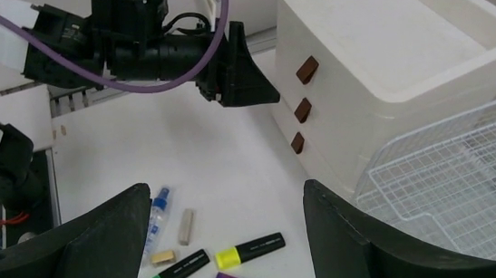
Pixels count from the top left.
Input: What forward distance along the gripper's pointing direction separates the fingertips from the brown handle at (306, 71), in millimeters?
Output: 291
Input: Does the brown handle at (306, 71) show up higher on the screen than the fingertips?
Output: yes
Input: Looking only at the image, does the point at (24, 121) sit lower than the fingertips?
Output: no
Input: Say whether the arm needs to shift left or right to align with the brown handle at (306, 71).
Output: right
